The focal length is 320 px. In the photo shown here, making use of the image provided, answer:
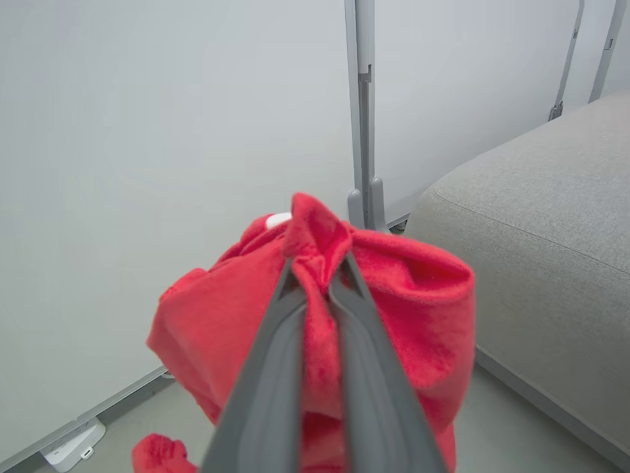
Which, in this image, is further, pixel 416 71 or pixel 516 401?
pixel 416 71

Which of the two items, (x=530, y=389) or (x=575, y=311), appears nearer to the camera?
(x=575, y=311)

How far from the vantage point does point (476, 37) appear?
0.809m

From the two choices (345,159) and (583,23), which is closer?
(345,159)

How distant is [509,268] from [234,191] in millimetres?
444

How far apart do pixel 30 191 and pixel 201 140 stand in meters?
0.224

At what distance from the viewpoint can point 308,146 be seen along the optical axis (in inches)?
24.64

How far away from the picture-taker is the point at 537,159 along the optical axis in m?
0.511

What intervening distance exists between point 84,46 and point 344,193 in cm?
51.6

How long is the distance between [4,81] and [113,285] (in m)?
0.298

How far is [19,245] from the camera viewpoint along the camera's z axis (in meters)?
0.414

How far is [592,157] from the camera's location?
474mm

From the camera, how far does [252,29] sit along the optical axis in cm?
48.0

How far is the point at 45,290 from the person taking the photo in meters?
0.453

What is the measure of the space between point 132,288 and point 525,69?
129.1 centimetres

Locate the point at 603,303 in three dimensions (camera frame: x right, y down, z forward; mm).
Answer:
(314, 73, 334)

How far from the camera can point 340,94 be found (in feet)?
2.049

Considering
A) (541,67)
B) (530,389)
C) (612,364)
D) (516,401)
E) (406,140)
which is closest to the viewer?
(612,364)

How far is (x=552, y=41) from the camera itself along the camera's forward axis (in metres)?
1.060

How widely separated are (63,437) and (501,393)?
30.83 inches

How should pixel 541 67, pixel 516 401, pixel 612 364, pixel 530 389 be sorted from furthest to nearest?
pixel 541 67
pixel 516 401
pixel 530 389
pixel 612 364

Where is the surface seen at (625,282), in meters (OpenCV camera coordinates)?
(0.329, 0.050, 0.320)

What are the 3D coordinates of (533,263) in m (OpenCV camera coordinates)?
(0.272, 0.034, 0.391)
